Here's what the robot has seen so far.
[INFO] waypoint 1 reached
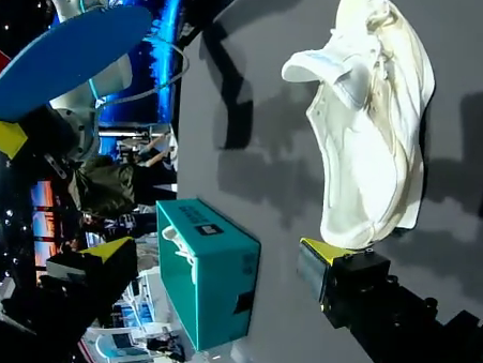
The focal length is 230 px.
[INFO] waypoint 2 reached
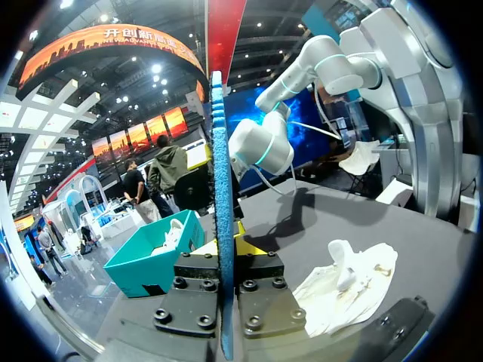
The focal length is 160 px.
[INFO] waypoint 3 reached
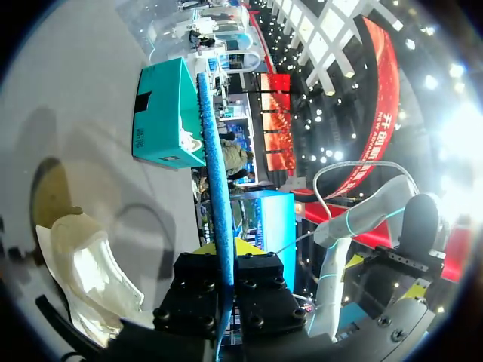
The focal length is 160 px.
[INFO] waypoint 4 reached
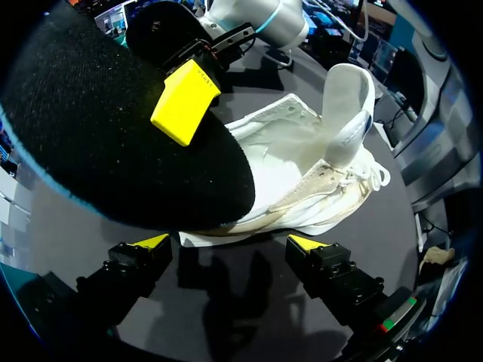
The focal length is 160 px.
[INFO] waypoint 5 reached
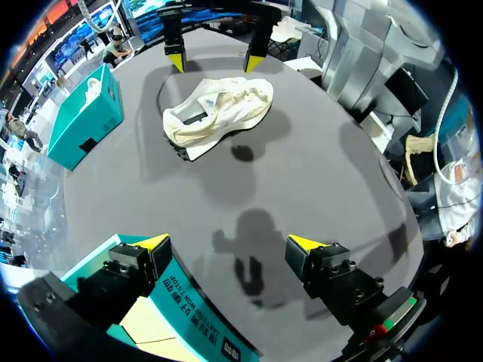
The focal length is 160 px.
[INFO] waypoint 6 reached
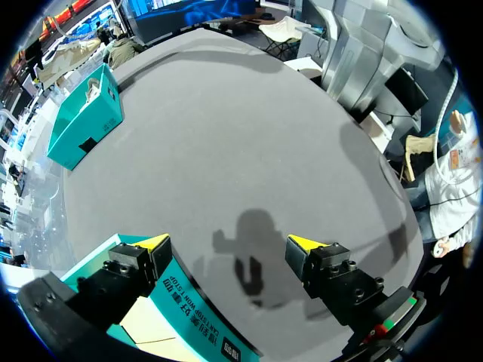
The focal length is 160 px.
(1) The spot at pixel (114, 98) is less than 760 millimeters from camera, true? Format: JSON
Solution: {"estimate": true}
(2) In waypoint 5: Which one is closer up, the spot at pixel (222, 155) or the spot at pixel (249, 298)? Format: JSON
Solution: {"estimate": "spot at pixel (249, 298)"}
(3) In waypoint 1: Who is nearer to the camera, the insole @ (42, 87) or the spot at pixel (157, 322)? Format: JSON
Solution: {"estimate": "insole @ (42, 87)"}
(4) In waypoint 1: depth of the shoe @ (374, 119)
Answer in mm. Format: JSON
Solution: {"estimate_mm": 141}
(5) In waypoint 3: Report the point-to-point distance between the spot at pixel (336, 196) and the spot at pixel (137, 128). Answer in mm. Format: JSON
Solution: {"estimate_mm": 5982}
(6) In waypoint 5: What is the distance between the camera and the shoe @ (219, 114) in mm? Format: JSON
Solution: {"estimate_mm": 284}
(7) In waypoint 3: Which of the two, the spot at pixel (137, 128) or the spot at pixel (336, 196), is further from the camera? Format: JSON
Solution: {"estimate": "spot at pixel (336, 196)"}
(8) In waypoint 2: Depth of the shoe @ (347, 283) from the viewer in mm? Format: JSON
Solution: {"estimate_mm": 121}
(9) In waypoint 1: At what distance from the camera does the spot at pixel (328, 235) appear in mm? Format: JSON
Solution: {"estimate_mm": 176}
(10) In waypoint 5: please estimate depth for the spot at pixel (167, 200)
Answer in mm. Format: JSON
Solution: {"estimate_mm": 316}
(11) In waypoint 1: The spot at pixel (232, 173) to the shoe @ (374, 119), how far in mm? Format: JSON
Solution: {"estimate_mm": 427}
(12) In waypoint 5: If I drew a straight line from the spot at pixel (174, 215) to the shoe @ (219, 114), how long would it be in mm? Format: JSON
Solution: {"estimate_mm": 220}
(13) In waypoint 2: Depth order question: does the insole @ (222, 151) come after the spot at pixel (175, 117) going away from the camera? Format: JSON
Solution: {"estimate": false}
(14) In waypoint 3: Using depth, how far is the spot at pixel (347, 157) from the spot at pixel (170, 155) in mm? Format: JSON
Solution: {"estimate_mm": 5243}
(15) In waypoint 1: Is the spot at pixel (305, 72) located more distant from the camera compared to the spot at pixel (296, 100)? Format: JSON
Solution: {"estimate": false}
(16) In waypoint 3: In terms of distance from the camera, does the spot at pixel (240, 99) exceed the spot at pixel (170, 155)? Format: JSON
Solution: {"estimate": true}
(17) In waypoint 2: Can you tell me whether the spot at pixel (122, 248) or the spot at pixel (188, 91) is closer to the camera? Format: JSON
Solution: {"estimate": "spot at pixel (122, 248)"}
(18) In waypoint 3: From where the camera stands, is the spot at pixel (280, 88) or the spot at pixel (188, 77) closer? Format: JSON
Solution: {"estimate": "spot at pixel (188, 77)"}
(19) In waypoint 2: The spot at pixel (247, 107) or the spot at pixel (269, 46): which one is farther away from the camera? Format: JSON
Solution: {"estimate": "spot at pixel (269, 46)"}
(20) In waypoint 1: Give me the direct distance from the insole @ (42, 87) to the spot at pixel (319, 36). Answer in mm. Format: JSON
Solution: {"estimate_mm": 363}
